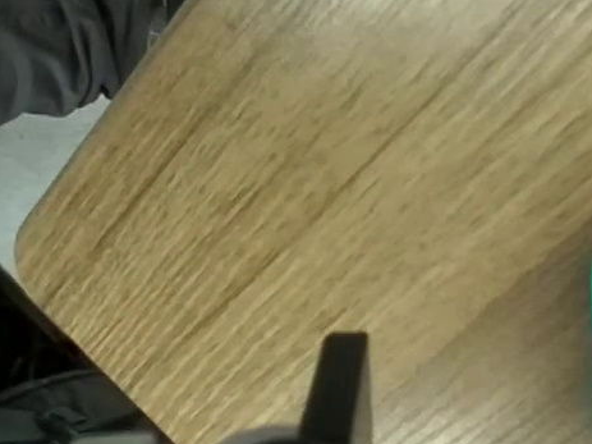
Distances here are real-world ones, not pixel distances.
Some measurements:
The estimated distance from the spot at column 412, row 439 to the spot at column 561, row 349 is 0.05 m.
The difference in camera distance, the spot at column 331, row 305 minus the spot at column 551, row 78, is 0.04 m.
The estimated depth of the spot at column 561, row 349 from the camera is 0.22 m.
The spot at column 412, row 439 lies at roughly 0.24 m from the camera.
In this image, the depth of the spot at column 361, row 239 is roughly 0.23 m.
The distance from the camera to the spot at column 132, row 237 is 0.26 m.
The spot at column 430, row 134 lies at roughly 0.22 m from the camera.
